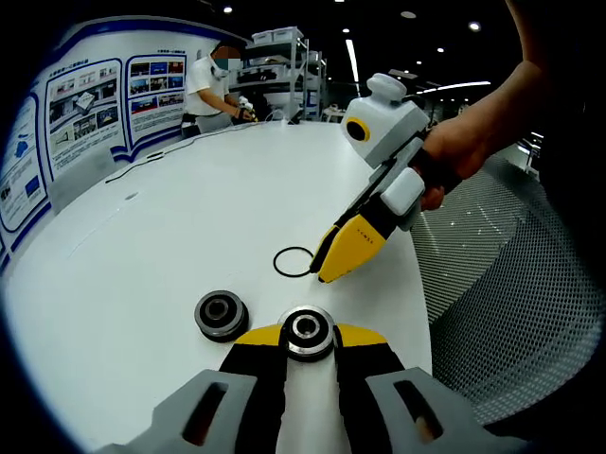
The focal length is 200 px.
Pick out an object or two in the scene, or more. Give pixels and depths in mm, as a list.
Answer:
- person (210,85): 1069 mm
- wheel (308,331): 128 mm

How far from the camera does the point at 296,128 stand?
109.7 centimetres

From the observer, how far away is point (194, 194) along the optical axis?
0.35m

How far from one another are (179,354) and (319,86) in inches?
153.91

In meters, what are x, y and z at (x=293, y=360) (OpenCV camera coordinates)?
(-0.010, 0.095, 0.126)

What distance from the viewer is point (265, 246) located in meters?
0.23

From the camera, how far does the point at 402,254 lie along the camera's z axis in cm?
22.3

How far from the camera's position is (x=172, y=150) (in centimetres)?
76.3

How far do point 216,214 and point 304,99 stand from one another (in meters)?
3.00

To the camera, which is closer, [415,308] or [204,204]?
[415,308]

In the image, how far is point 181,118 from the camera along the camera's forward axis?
6.506 ft

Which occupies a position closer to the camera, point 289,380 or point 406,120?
point 289,380

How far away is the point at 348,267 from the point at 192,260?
0.579 feet

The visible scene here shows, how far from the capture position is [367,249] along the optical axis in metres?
0.14

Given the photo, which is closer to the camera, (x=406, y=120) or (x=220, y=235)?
(x=406, y=120)

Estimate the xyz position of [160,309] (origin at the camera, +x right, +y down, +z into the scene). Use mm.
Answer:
(-144, 76, 147)

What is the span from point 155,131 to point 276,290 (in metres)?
2.67

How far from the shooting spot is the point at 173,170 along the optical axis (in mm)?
490
